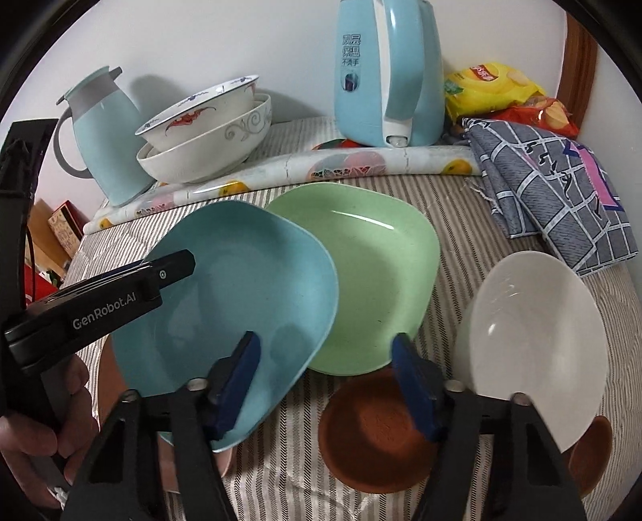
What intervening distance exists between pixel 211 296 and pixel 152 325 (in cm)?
4.9

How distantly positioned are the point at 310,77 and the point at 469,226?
1.057ft

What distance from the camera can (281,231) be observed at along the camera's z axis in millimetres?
140

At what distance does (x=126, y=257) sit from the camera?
236mm

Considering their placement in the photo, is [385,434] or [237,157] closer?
[385,434]

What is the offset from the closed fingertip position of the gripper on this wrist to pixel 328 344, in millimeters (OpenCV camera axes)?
(0, 10, 27)

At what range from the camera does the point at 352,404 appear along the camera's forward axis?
0.12 metres

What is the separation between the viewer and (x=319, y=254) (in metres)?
0.12

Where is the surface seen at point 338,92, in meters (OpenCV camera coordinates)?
(0.014, -0.218, 0.240)

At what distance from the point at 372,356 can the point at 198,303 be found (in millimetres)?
117

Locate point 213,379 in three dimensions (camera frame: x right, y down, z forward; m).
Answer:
(-0.039, 0.037, 0.074)

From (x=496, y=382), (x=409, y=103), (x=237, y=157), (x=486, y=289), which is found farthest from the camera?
(x=237, y=157)

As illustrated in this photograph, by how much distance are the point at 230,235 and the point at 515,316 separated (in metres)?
0.21

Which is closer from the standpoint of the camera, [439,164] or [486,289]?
[486,289]

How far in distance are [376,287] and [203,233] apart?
0.13 meters

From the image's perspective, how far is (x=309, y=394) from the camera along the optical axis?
147 mm

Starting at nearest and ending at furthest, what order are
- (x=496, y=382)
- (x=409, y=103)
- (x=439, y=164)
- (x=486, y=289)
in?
1. (x=486, y=289)
2. (x=496, y=382)
3. (x=409, y=103)
4. (x=439, y=164)

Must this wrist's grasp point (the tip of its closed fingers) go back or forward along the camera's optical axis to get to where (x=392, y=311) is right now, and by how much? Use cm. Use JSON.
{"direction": "forward", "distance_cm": 3.9}

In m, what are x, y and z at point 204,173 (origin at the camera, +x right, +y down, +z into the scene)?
(-0.137, -0.113, 0.239)

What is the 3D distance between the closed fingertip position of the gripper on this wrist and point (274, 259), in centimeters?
5.7

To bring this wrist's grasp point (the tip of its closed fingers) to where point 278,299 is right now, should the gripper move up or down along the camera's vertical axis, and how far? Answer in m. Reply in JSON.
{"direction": "up", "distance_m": 0.022}

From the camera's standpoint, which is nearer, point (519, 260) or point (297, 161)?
point (519, 260)

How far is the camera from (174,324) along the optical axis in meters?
0.14

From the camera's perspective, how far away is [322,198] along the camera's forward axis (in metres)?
0.21

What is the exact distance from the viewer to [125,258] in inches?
9.29

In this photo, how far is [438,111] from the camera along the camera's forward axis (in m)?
0.22

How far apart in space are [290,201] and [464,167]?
188 millimetres
